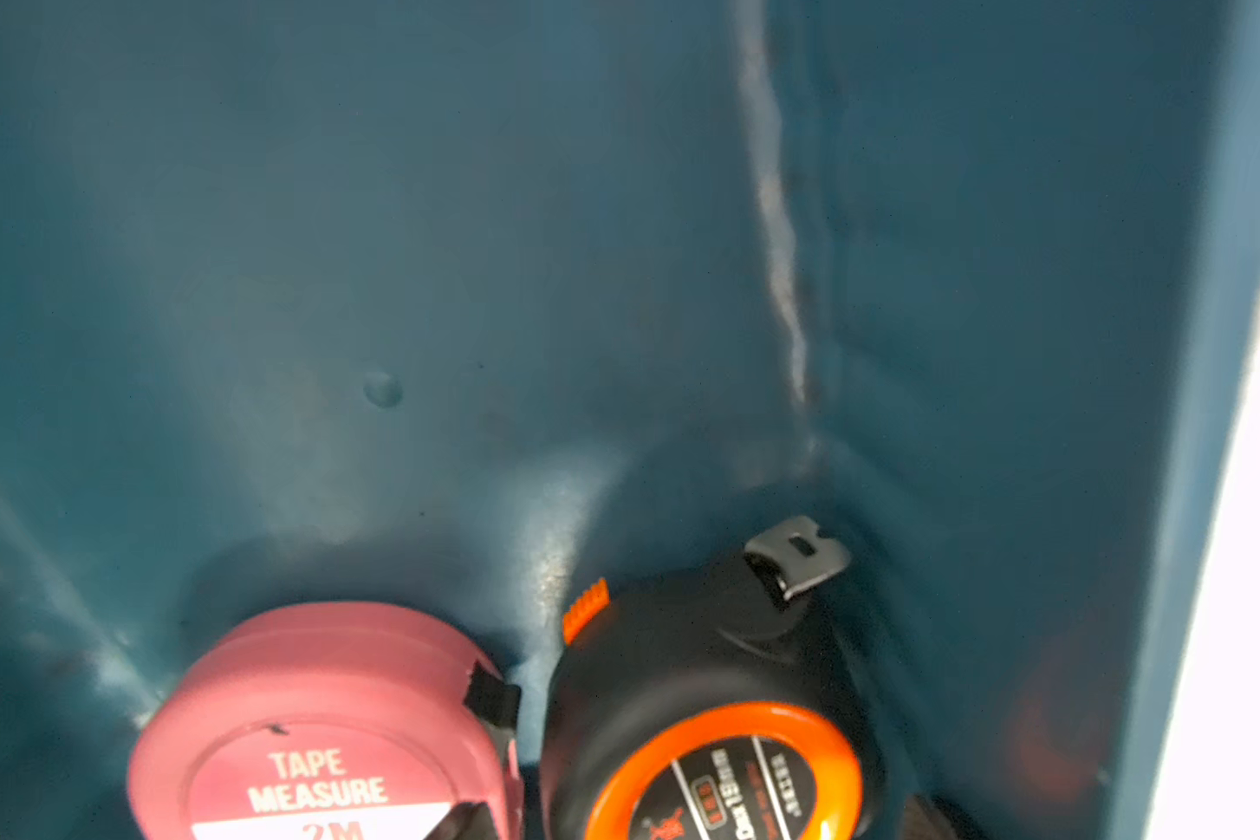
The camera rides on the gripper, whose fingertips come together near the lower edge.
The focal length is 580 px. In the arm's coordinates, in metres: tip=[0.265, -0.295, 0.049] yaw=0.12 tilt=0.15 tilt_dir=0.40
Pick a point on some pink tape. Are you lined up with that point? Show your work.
Pink tape: at (308, 689)
Going straight down, the gripper lands at: (677, 820)
Offset right in the image ≈ -0.056 m
Offset up in the image ≈ 0.022 m
Image right, in the arm's axes = (cos(yaw), sin(yaw)) = (cos(0.12), sin(0.12)) = (0.993, 0.120)
Image up, in the arm's axes = (-sin(yaw), cos(yaw)) = (-0.120, 0.993)
Move = offset right × image right + offset up × image up = -0.056 × (0.993, 0.120) + 0.022 × (-0.120, 0.993) = (-0.058, 0.015) m
Target = tip + move = (0.265, -0.295) + (-0.058, 0.015) = (0.207, -0.280) m
Distance to move = √((-0.058)² + 0.015²) = 0.060 m
Lined up (within 0.02 m)? 0.060 ≥ 0.02, so no
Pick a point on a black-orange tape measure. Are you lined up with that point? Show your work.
Black-orange tape measure: at (715, 689)
Going straight down, the gripper lands at: (677, 820)
Offset right in the image ≈ 0.005 m
Offset up in the image ≈ 0.027 m
Image right, in the arm's axes = (cos(yaw), sin(yaw)) = (cos(0.12), sin(0.12)) = (0.993, 0.120)
Image up, in the arm's axes = (-sin(yaw), cos(yaw)) = (-0.120, 0.993)
Move = offset right × image right + offset up × image up = 0.005 × (0.993, 0.120) + 0.027 × (-0.120, 0.993) = (0.002, 0.027) m
Target = tip + move = (0.265, -0.295) + (0.002, 0.027) = (0.267, -0.268) m
Distance to move = √(0.002² + 0.027²) = 0.027 m
Lined up (within 0.02 m)? 0.027 ≥ 0.02, so no
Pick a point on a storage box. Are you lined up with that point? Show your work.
Storage box: at (362, 238)
Going straight down, the gripper lands at: (677, 820)
Offset right in the image ≈ -0.041 m
Offset up in the image ≈ 0.081 m
Image right, in the arm's axes = (cos(yaw), sin(yaw)) = (cos(0.12), sin(0.12)) = (0.993, 0.120)
Image up, in the arm's axes = (-sin(yaw), cos(yaw)) = (-0.120, 0.993)
Move = offset right × image right + offset up × image up = -0.041 × (0.993, 0.120) + 0.081 × (-0.120, 0.993) = (-0.050, 0.076) m
Target = tip + move = (0.265, -0.295) + (-0.050, 0.076) = (0.215, -0.219) m
Distance to move = √((-0.050)² + 0.076²) = 0.091 m
Lined up (within 0.02 m)? 0.091 ≥ 0.02, so no
